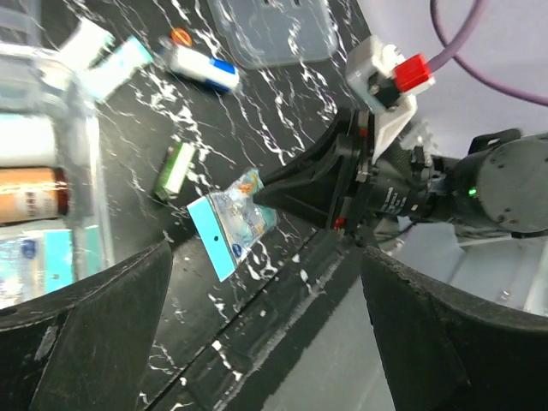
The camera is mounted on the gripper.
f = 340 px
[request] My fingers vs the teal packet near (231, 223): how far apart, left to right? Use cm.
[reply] 3.2 centimeters to the left
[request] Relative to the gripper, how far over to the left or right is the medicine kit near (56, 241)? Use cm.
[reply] 17.9 centimeters to the left
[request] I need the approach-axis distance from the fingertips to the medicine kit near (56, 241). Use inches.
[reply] 3.0 inches
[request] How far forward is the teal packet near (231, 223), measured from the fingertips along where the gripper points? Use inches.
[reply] 4.2 inches
